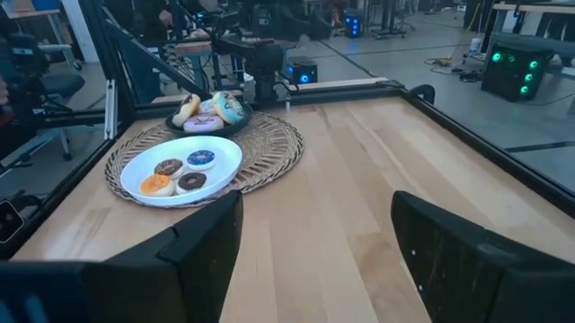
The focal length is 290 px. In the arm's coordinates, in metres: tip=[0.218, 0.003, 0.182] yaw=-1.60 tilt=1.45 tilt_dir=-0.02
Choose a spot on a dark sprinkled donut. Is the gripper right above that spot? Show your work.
Dark sprinkled donut: pixel (171, 165)
Going straight down, the gripper lands: below the image
Error right in the image ~ -0.214 m
Error up in the image ~ 0.338 m
Image right, in the arm's axes = (cos(yaw), sin(yaw)) = (cos(-1.60), sin(-1.60)) = (-0.029, -1.000)
Image up, in the arm's axes = (-sin(yaw), cos(yaw)) = (1.000, -0.029)
Move = error right * image right + error up * image up = -0.214 * (-0.029, -1.000) + 0.338 * (1.000, -0.029) = (0.344, 0.204) m
Goal = tip + move = (0.218, 0.003) + (0.344, 0.204) = (0.562, 0.207) m
Length of the move = sqrt(0.344**2 + 0.204**2) = 0.400 m
Lined up (within 0.02 m)? 0.400 >= 0.02, so no
